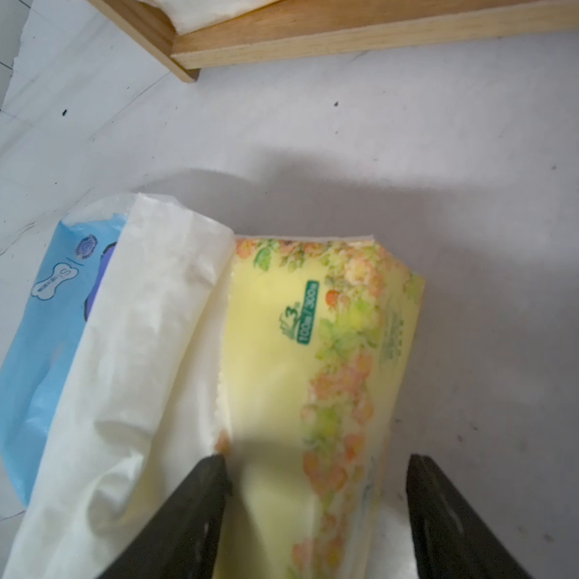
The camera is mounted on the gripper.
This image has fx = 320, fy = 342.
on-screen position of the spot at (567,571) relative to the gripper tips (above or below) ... Below.
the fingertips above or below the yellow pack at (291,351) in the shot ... Below.
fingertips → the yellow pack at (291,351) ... 4 cm.
